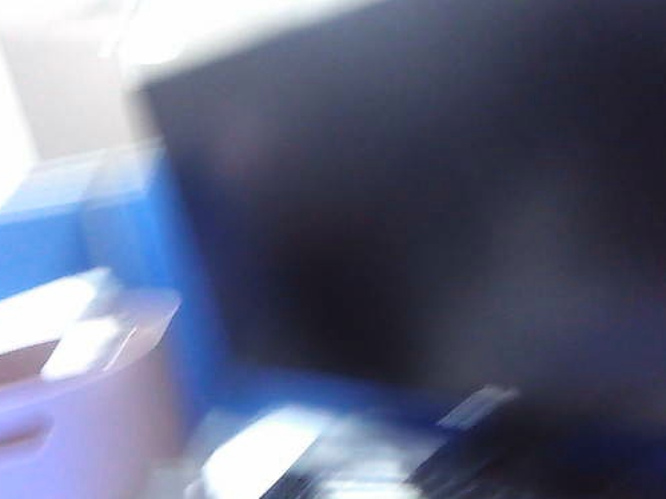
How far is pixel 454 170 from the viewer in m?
0.434

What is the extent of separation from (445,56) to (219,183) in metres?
0.269

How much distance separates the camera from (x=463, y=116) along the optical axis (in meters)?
0.416

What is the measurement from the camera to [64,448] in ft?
1.331

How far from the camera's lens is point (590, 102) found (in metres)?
0.365

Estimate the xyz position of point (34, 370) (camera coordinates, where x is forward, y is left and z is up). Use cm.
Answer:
(56.6, 27.6, -11.1)

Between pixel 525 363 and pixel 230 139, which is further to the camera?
pixel 230 139

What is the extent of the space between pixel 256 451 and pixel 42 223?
474mm

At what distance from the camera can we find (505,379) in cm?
46.8

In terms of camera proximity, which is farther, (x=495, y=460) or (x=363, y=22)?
(x=495, y=460)

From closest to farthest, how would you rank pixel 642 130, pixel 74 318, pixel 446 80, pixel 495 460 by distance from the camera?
pixel 642 130
pixel 446 80
pixel 495 460
pixel 74 318

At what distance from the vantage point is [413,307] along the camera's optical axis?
49.8cm

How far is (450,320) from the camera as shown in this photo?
1.575 feet

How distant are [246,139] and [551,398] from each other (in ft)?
1.089

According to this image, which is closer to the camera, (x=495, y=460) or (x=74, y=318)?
(x=495, y=460)

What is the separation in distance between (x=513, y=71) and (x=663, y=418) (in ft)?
0.809

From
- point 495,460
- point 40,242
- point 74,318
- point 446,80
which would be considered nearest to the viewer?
point 446,80

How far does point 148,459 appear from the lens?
46.1 cm

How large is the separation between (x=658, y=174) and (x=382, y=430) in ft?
1.590

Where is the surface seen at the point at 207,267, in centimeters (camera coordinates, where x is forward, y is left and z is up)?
(64.9, 13.4, -1.9)

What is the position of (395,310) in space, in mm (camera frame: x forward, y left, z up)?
(510, -53, -51)

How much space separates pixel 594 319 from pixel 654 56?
0.557 ft

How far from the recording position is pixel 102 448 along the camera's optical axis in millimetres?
424
